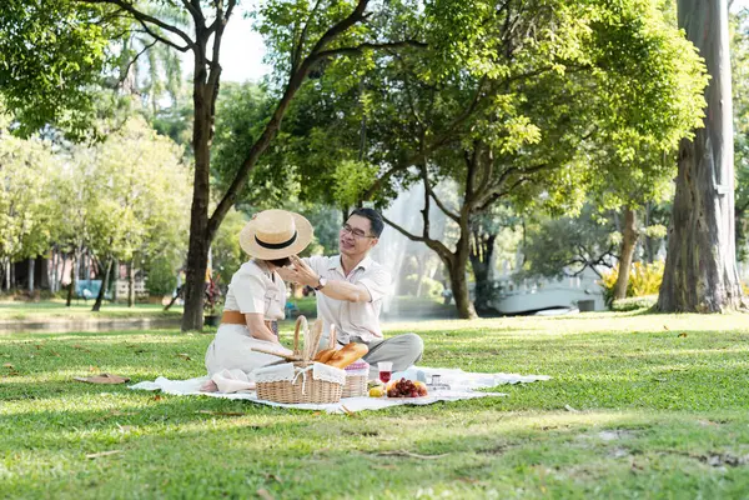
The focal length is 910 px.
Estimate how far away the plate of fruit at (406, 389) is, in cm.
629.7
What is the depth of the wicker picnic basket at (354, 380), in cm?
648.0
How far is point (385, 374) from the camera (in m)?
7.08
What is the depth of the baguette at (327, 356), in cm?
650.8
